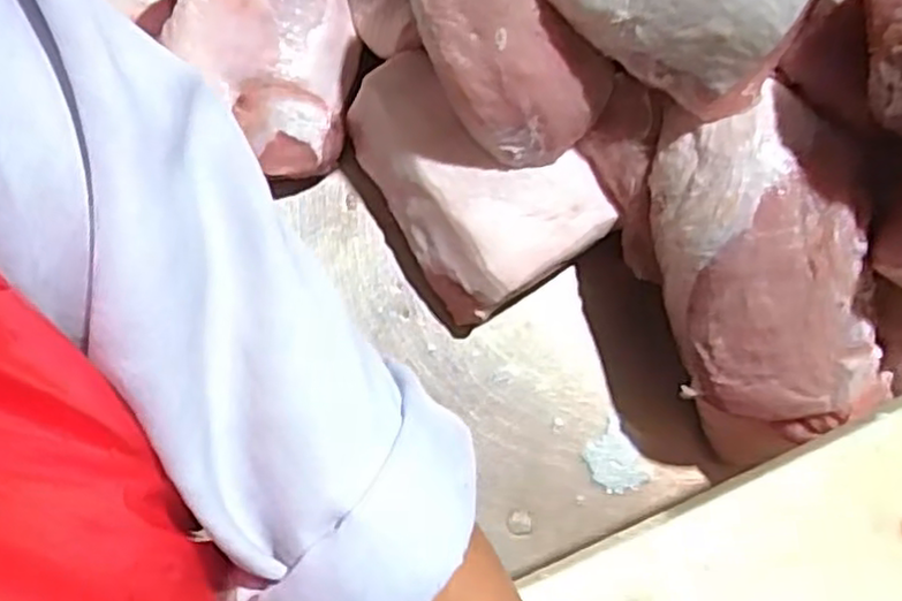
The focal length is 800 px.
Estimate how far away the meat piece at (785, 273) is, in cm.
48.8
